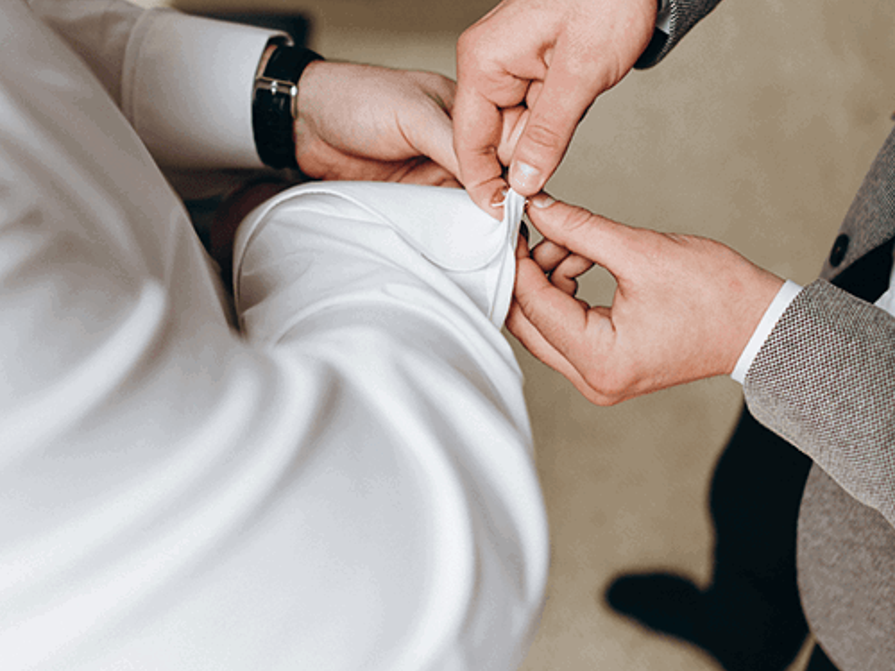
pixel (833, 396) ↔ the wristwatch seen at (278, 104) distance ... 29.7 cm
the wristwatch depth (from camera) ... 45.5 cm
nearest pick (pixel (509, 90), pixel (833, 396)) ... pixel (833, 396)
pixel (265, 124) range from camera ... 46.1 cm
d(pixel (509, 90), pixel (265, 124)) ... 14.1 cm
